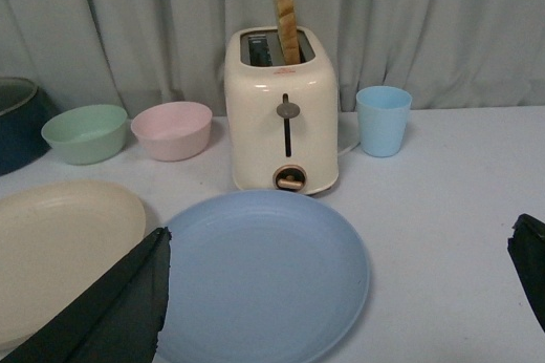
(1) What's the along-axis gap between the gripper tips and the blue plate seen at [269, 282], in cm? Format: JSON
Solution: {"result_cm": 20.3}
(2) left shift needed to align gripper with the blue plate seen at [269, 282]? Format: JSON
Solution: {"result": true}
